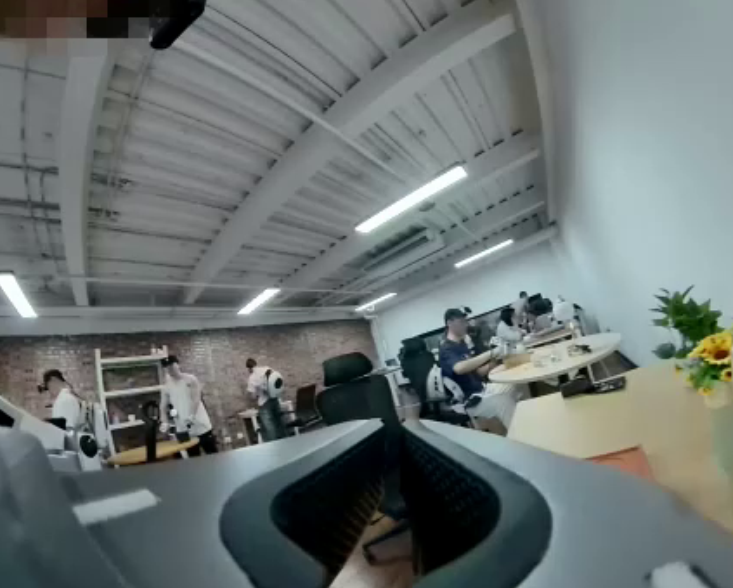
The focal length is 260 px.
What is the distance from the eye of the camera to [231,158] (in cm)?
208.4

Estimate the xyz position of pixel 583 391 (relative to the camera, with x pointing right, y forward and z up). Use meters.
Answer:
(0.853, 0.799, -0.393)

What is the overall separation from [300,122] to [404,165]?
1.251 meters

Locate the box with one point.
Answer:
(628, 462)

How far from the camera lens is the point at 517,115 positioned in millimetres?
2099

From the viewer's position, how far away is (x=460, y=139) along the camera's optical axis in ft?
7.897

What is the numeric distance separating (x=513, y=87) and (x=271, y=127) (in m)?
2.144

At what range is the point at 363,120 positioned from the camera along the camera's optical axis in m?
1.704

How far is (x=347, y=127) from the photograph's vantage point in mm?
1732

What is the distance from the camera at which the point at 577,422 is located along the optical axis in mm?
624

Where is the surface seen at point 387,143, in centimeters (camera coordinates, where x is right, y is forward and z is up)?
(17.7, 233.4, 146.9)

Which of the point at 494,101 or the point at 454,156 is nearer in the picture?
the point at 494,101

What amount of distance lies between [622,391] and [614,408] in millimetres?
137

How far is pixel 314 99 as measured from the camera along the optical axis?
174.7cm

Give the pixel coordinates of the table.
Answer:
(678,427)

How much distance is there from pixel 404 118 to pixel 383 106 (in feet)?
1.857

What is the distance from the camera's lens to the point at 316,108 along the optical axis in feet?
5.985

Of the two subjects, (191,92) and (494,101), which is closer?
(191,92)

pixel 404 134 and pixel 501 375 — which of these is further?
pixel 404 134
